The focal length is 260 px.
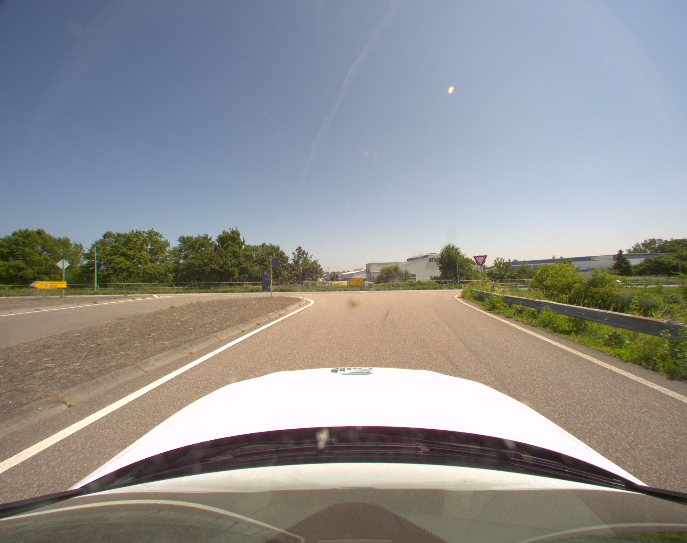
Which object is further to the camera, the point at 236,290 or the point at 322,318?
the point at 236,290

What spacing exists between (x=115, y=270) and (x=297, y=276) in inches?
1026

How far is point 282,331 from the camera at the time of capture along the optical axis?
272 inches

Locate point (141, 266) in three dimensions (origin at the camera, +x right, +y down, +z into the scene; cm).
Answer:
(-2796, -46, 3484)

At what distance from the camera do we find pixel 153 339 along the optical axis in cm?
558

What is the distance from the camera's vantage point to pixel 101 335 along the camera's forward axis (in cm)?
598

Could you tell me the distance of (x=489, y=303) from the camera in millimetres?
10702

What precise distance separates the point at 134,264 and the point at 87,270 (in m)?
5.73

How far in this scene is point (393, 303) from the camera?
13.1 meters

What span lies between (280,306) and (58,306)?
11.7 m

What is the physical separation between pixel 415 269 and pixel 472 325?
222ft

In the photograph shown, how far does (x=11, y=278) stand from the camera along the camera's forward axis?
3359 cm

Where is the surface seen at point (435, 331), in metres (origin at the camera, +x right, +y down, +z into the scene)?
(2.23, 1.56, 6.60)

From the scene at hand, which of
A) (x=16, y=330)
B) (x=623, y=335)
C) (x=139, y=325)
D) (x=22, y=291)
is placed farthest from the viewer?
(x=22, y=291)

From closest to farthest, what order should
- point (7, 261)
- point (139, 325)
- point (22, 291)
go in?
1. point (139, 325)
2. point (22, 291)
3. point (7, 261)

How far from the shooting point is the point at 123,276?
34101 millimetres

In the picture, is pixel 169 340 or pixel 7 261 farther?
pixel 7 261

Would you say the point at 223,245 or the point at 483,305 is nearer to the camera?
the point at 483,305

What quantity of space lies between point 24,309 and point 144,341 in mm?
11732

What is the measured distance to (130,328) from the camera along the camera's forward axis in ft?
21.7

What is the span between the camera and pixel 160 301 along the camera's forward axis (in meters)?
16.4

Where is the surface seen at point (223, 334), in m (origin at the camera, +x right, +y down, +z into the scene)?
(-3.10, 1.57, 6.36)

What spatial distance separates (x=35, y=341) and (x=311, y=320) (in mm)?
6214
